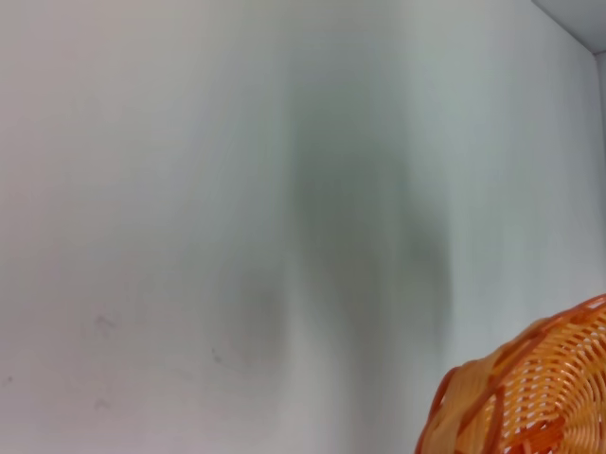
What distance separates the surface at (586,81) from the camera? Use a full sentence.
In this image, the depth of the surface at (586,81) is roughly 67.5 cm.
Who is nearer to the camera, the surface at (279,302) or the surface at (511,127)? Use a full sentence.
Weighing the surface at (279,302) against the surface at (511,127) for camera distance, the nearer is the surface at (279,302).
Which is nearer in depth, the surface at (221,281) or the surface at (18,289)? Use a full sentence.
Between the surface at (221,281) and the surface at (18,289), the lens is nearest to the surface at (18,289).
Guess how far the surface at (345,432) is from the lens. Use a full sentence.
Measured from the camera, the surface at (345,432) is 33.3 cm away.
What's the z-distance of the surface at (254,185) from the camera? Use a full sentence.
The surface at (254,185) has a depth from the camera of 29.3 cm.
